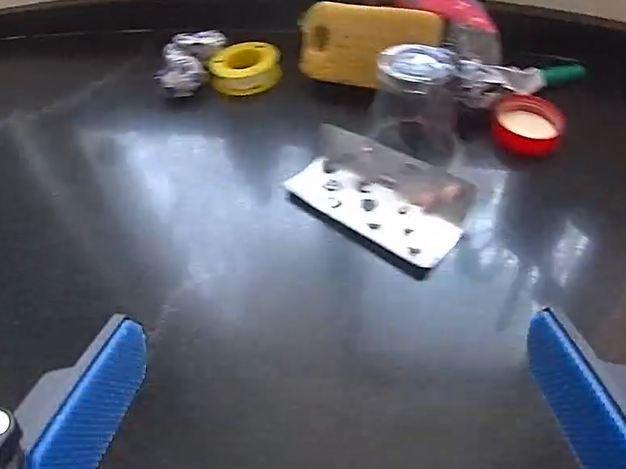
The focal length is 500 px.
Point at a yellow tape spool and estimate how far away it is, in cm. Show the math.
Position in the image: (244, 68)
Edge pixels: (208, 69), (280, 69)
Apparent span = 280 - 208 = 72 px
True span ≈ 6.0 cm
Depth = focal length · true span / apparent span = 500 · 6.0 / 72 = 41.7 cm
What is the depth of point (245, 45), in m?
0.421
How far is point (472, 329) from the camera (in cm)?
24.7
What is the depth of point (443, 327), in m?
0.249
